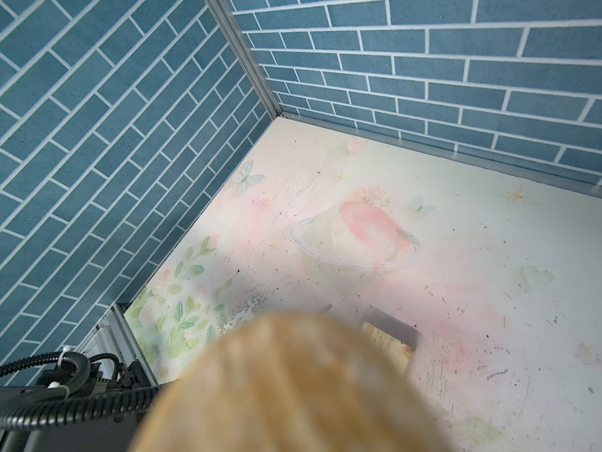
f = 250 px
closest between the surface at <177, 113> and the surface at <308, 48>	The surface at <308, 48>
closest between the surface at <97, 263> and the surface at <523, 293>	The surface at <523, 293>
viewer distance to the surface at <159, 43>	59 cm
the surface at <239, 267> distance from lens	60 cm
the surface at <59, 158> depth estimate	53 cm
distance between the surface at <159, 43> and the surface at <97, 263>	53 cm
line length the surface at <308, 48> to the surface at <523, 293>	59 cm
